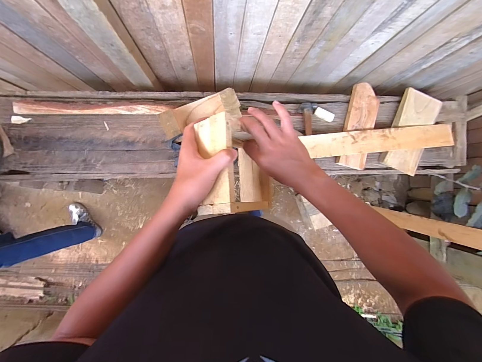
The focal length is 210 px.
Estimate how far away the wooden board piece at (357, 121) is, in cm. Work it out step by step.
Opposite edges: (368, 83), (348, 167)
Actual size: about 36.7 cm
Apparent size = sqrt((368 - 348)^2 + (167 - 83)^2) = 86 px
Distance = focal length * actual size / apparent size = 210 * 36.7 / 86 = 89.6 cm
